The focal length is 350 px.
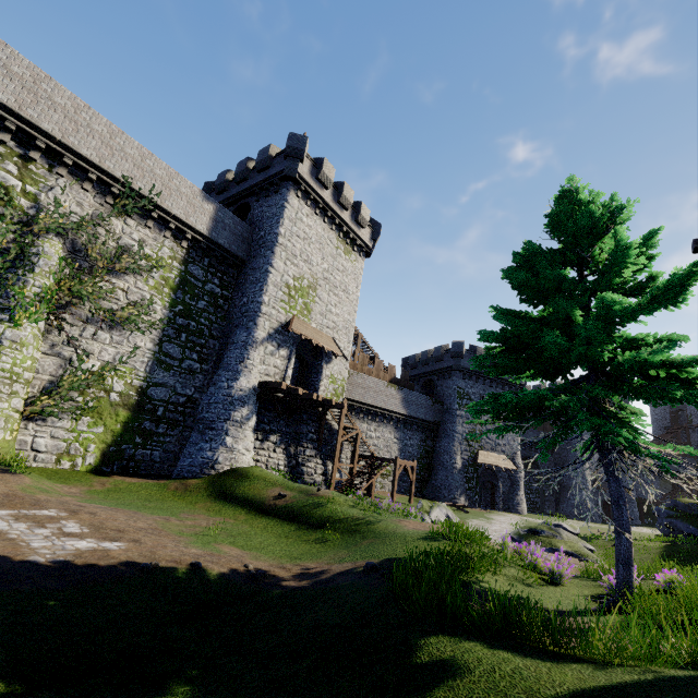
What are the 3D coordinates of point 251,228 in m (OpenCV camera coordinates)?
(-6.72, -8.30, 24.03)

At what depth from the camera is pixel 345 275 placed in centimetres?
2842

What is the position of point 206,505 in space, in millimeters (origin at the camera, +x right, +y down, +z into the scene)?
(-6050, 6653, 14836)

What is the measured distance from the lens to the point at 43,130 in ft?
49.5

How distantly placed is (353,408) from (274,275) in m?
14.4

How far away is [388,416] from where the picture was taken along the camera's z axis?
112 feet

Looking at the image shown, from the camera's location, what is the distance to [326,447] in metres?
24.8

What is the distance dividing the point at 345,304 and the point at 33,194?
19.0 meters

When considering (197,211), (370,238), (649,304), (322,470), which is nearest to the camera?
(649,304)

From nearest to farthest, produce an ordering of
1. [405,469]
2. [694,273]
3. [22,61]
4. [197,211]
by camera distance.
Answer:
[694,273]
[22,61]
[197,211]
[405,469]

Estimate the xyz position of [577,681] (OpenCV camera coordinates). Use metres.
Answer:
(2.15, 3.13, 3.29)

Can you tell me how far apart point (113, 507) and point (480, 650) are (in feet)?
41.0

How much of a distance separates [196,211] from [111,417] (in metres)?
12.4

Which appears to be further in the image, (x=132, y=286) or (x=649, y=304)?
(x=132, y=286)

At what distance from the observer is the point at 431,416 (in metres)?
37.5

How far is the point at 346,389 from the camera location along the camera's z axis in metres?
30.6

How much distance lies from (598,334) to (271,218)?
21241mm

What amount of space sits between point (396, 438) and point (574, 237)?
1105 inches

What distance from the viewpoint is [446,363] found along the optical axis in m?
39.8

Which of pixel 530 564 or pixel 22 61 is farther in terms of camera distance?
pixel 22 61

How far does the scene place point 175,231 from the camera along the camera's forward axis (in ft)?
66.1

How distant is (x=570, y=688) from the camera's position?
10.3 ft

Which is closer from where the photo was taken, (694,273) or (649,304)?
(694,273)
